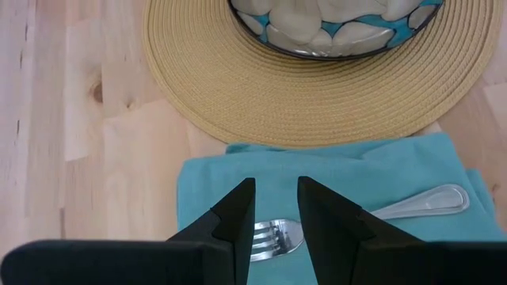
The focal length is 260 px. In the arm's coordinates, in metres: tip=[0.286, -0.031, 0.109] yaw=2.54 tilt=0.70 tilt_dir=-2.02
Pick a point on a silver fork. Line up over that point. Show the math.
Silver fork: at (272, 237)
Spot straight below the gripper: (284, 211)
Gap right in the picture: about -0.010 m
Gap up in the picture: about -0.019 m
Picture right, in the arm's axes = (cos(yaw), sin(yaw)) = (cos(2.54), sin(2.54)) = (-0.824, 0.566)
Picture up, in the arm's axes = (-sin(yaw), cos(yaw)) = (-0.566, -0.824)
Move = gap right * picture right + gap up * picture up = -0.010 * (-0.824, 0.566) + (-0.019) * (-0.566, -0.824) = (0.019, 0.010) m
Goal = tip + move = (0.286, -0.031) + (0.019, 0.010) = (0.305, -0.021) m
Distance to move = sqrt(0.019^2 + 0.010^2) = 0.021 m
Lined up before moving (within 0.02 m)? 0.021 >= 0.02, so no
